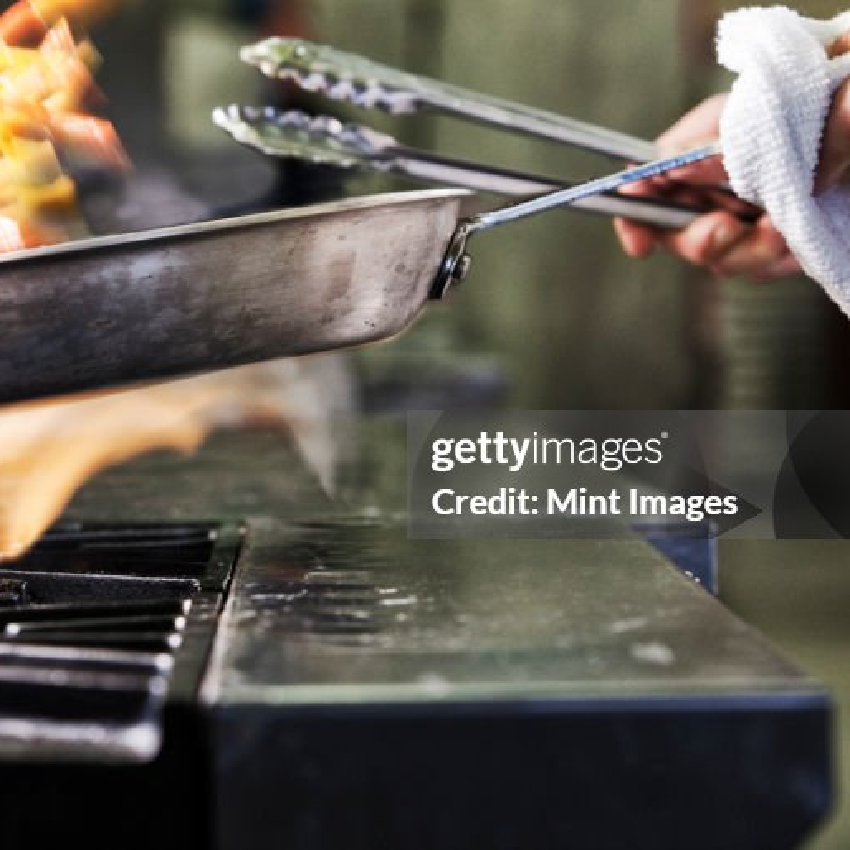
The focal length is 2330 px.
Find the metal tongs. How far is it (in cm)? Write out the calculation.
Location: (442, 169)
Edge pixels: (214, 114), (701, 210)
Span in pixels = sqrt((701 - 214)^2 + (210 - 114)^2) = 496 px
Physical span: about 18.0 cm
Distance from the camera = focal length * physical span / span in pixels = 2330 * 18.0 / 496 = 84.6 cm
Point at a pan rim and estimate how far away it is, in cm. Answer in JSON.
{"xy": [35, 255], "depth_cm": 73.7}
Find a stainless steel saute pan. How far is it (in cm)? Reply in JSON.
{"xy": [95, 306], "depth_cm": 75.2}
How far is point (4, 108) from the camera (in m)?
0.930
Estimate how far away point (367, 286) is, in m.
0.776
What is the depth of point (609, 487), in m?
0.898
